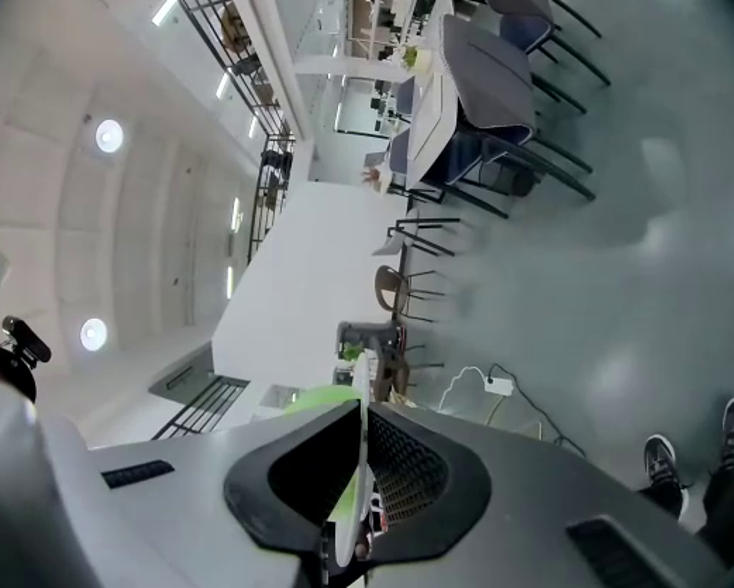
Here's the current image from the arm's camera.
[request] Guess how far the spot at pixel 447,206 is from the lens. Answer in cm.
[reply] about 221.0 centimeters
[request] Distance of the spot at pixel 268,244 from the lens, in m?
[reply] about 3.478 meters
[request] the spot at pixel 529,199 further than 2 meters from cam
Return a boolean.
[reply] false
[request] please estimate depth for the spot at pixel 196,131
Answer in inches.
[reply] about 144.7 inches
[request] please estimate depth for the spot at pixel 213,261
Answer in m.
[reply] about 6.297 meters
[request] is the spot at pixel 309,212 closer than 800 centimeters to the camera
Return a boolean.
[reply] true
